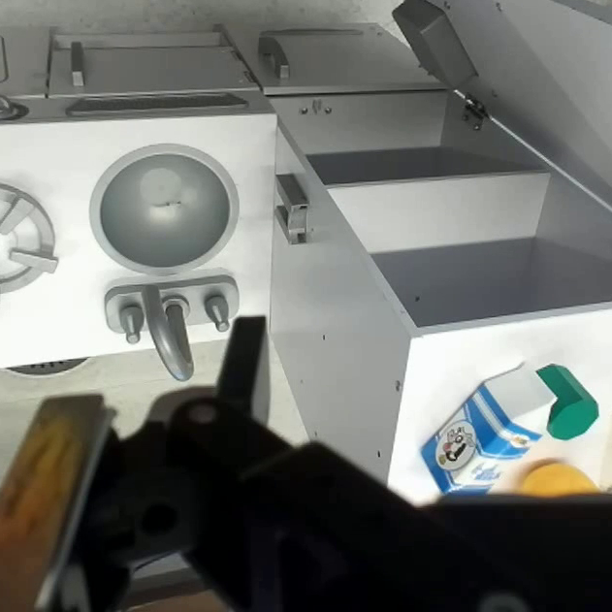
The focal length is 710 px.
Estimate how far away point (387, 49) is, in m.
1.080
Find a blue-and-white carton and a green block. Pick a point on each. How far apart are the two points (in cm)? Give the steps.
Blue-and-white carton: at (489, 434), depth ≈ 49.8 cm
Green block: at (575, 409), depth ≈ 51.0 cm
Difference across the image ≈ 6.6 cm
Depth difference = 51.0 − 49.8 = 1.2 cm
Straight-line distance = √(difference across the image² + depth difference²) = √(6.6² + 1.2²) = 6.7 cm
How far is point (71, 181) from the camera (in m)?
0.748
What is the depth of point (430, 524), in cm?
8.5
